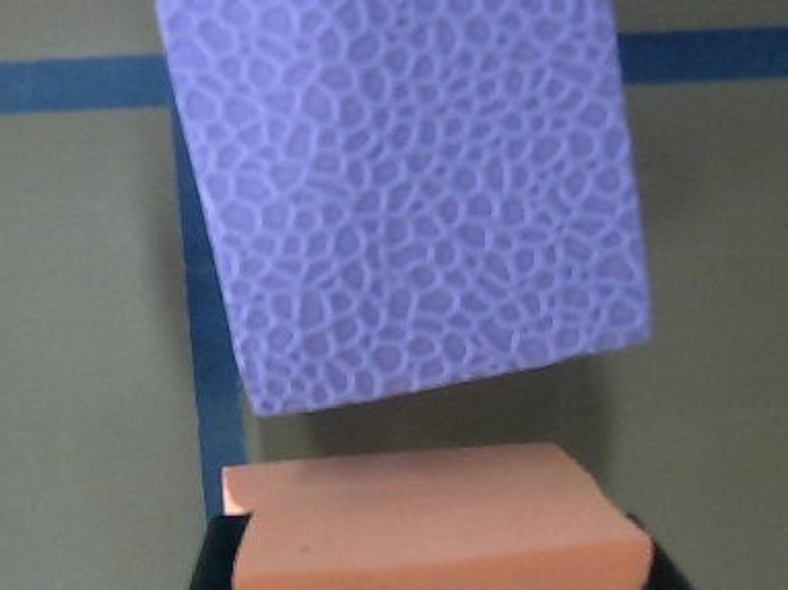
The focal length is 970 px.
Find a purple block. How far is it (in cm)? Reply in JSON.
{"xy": [405, 118], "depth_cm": 13.0}
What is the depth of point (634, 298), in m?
0.14
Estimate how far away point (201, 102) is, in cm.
12.8
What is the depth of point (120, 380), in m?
0.20
